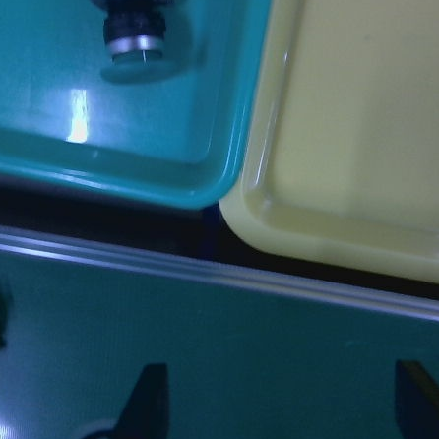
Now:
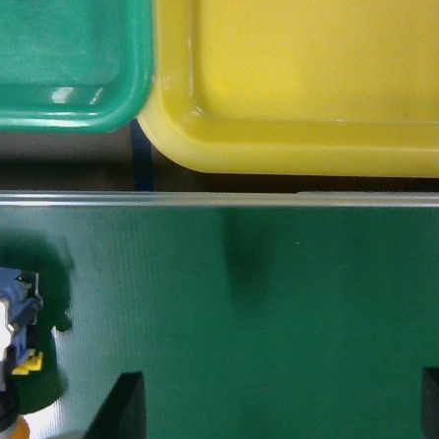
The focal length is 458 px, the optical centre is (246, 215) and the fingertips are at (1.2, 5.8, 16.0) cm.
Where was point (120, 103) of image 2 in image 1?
[210, 188]
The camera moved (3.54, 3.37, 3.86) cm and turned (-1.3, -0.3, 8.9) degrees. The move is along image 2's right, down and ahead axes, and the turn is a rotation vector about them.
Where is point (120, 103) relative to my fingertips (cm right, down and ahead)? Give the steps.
Same point in image 1: (210, 188)
Lens distortion: small
Without the rotation = (210, 188) rotated by (1.3, 0.3, -8.9) degrees = (208, 183)
Shift in x = 208 - 120 = 88 px
Pixels from centre = 208 - 246 = -38 px
Depth = (focal length × move right - pixels from centre × move ahead) / shift = (458 × 3.54 - (-38) × 3.86) / 88 = (1621.32 - (-146.68)) / 88 = 1768 / 88 = 20.1 cm
Right of the camera = (x - centre x) × depth / focal length = (120 - 246) × 20.1 / 458 = -5.5 cm
Down from the camera = (y - centre y) × depth / focal length = (103 - 215) × 20.1 / 458 = -4.9 cm
From the fingertips = (right, down, depth) - fingertips = (-5.5, -4.9, 20.1) - (1.2, 5.8, 16.0) = (-6.7, -10.7, 4.1) cm
Between the fingers? no
